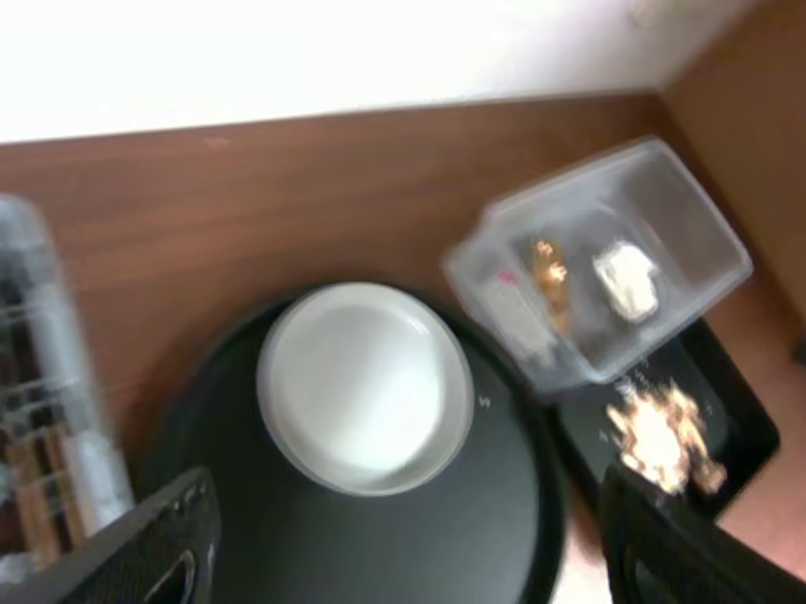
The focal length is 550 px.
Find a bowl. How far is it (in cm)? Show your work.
Location: (365, 374)
Endpoints: (259, 389), (472, 389)
Apparent span = 472 − 259 = 213 px
Actual span ≈ 19.4 cm
Depth = focal length × actual span ÷ apparent span = 550 × 19.4 ÷ 213 = 50.1 cm
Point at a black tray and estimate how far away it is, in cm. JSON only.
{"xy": [454, 542], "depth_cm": 46.1}
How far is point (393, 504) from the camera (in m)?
0.46
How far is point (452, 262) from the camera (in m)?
0.57
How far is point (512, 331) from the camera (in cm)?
52.0
